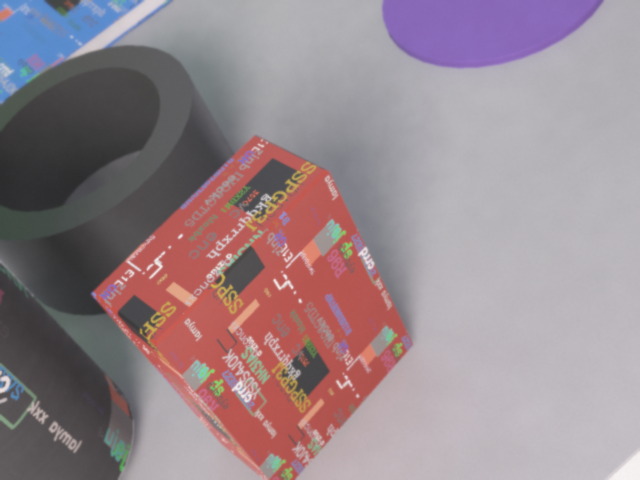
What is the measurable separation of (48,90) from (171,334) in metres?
0.198

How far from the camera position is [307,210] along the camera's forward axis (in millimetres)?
262

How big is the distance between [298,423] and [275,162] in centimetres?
8.1

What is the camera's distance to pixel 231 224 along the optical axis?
0.855ft

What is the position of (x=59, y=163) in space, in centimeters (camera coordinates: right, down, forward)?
(-11.3, -3.3, 42.6)

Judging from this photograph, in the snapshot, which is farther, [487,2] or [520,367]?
[487,2]

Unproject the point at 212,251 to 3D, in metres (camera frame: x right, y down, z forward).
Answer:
(-0.028, 0.003, 0.257)

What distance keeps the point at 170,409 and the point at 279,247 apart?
0.355ft

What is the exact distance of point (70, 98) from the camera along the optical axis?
0.413 m

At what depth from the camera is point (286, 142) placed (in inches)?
16.13

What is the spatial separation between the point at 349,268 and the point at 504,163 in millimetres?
104

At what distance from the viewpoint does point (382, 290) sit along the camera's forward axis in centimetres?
30.0

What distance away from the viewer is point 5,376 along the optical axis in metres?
0.277

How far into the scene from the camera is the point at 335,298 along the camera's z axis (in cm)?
28.5

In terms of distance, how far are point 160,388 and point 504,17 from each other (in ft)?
0.671

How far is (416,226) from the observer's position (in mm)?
357

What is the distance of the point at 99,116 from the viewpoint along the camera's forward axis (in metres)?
0.423

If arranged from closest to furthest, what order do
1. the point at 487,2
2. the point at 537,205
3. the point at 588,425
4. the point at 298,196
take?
the point at 298,196
the point at 588,425
the point at 537,205
the point at 487,2

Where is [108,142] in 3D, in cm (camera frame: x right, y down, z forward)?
(-9.3, -4.3, 43.3)

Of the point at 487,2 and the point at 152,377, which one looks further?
the point at 487,2

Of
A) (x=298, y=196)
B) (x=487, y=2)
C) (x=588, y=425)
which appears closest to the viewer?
(x=298, y=196)

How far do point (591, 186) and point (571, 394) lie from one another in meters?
0.082
